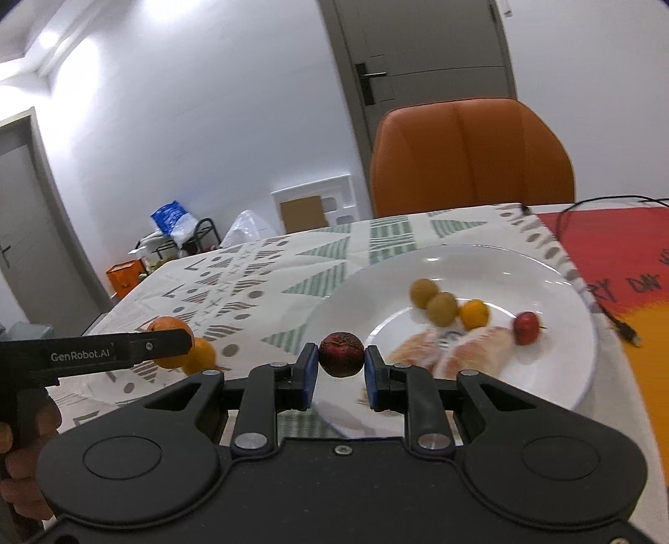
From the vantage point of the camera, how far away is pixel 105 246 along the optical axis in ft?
6.972

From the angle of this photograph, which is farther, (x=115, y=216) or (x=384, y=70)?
(x=115, y=216)

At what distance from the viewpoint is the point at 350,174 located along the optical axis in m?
1.611

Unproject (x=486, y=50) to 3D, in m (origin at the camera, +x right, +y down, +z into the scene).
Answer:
(0.711, -1.130, 1.134)

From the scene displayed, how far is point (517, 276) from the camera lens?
0.230 meters

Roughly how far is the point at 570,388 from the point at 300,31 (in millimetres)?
1747

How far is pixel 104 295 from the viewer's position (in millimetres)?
2181

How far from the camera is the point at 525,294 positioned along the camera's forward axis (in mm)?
218

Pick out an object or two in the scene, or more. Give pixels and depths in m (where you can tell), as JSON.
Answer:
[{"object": "small red fruit", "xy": [526, 327], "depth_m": 0.189}, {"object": "red mat", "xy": [619, 251]}, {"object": "plate", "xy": [364, 293], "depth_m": 0.269}, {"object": "small orange fruit", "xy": [475, 314], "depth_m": 0.217}, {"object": "black cable", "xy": [629, 333]}, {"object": "dark red wrinkled fruit", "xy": [341, 354], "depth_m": 0.124}]

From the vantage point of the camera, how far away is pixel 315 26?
1.203 m

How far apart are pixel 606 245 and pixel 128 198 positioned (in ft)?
8.365

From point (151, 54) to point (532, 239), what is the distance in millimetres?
2203

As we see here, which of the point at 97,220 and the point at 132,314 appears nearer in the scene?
the point at 132,314

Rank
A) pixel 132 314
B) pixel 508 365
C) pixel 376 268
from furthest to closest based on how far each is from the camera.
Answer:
pixel 132 314 > pixel 376 268 > pixel 508 365

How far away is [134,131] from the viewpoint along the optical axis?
1593 mm

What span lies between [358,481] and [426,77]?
1.649 meters

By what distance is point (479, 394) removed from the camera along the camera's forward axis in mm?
74

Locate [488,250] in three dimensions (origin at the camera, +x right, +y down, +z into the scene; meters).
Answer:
(0.128, -0.023, 0.256)
